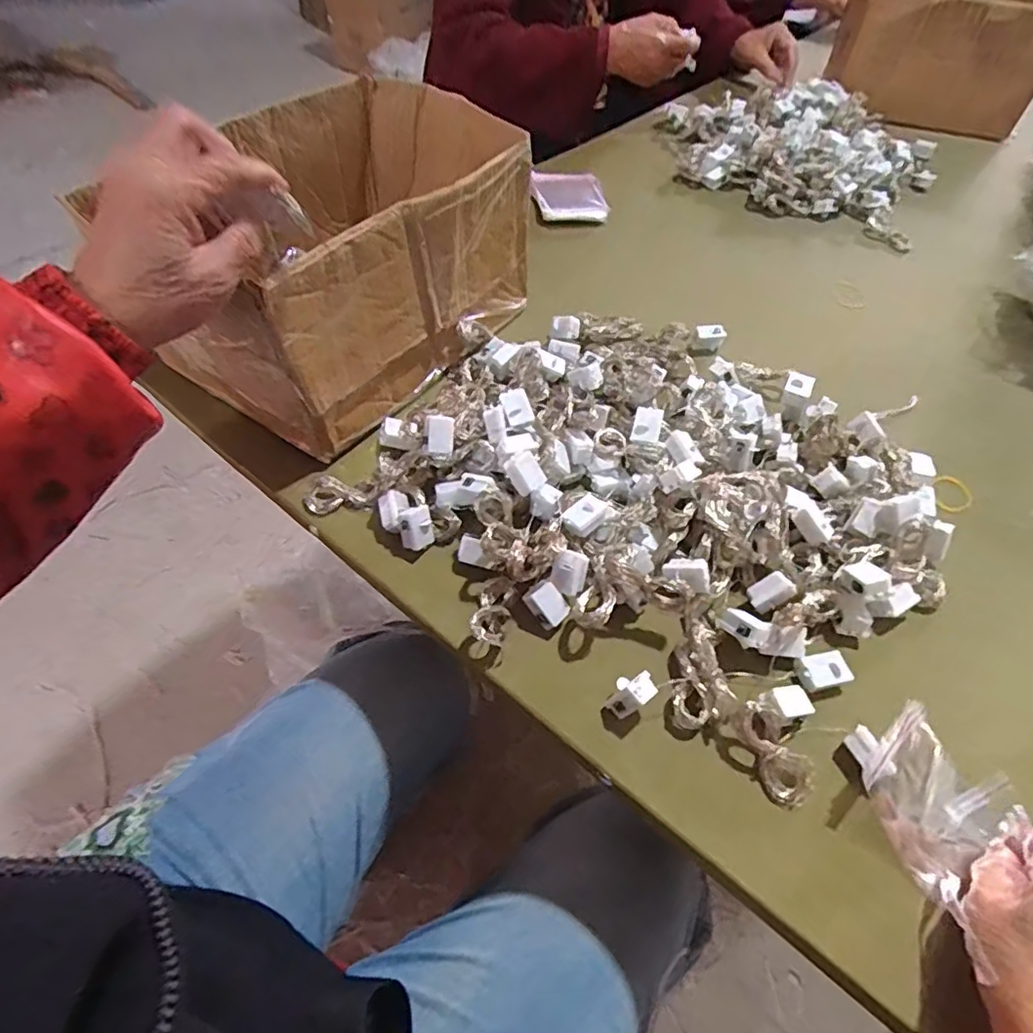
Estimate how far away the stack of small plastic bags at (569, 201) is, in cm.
71.7
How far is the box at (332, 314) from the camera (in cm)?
50.4
